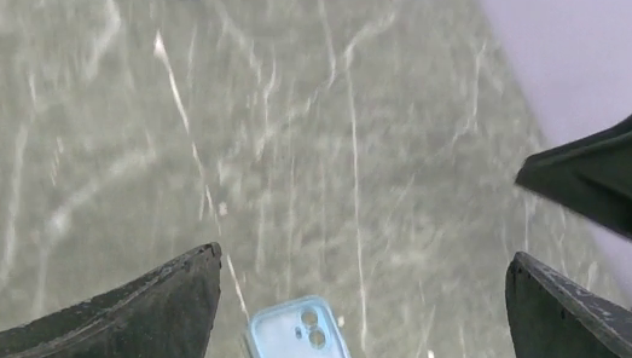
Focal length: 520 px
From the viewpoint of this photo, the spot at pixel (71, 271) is 374 millimetres away.
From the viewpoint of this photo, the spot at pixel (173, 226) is 426 millimetres away.
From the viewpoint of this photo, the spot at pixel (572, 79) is 811 millimetres away.
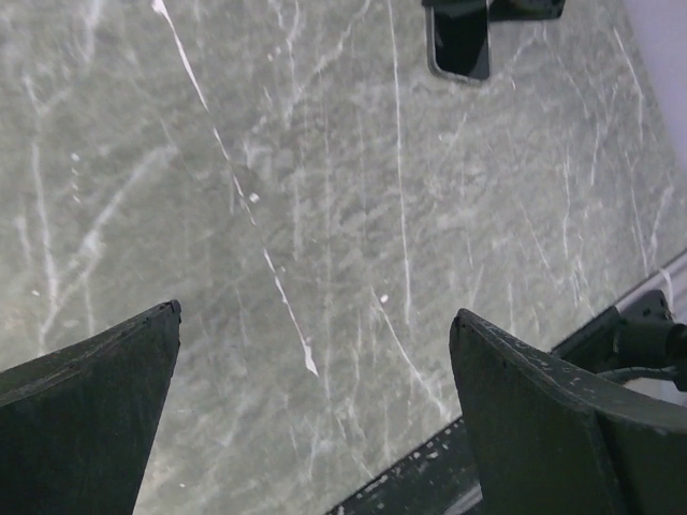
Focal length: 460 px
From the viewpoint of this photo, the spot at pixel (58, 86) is 312 millimetres away.
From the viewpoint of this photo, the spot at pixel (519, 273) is 487 millimetres away.
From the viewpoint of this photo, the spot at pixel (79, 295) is 305 millimetres away.
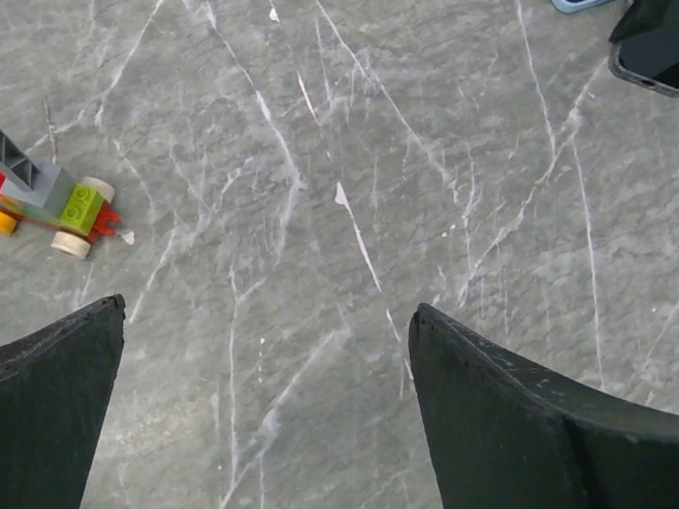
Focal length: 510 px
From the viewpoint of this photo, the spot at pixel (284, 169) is 433 millimetres away.
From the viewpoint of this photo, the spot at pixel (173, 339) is 380 millimetres away.
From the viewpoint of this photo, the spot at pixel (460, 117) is 472 millimetres away.
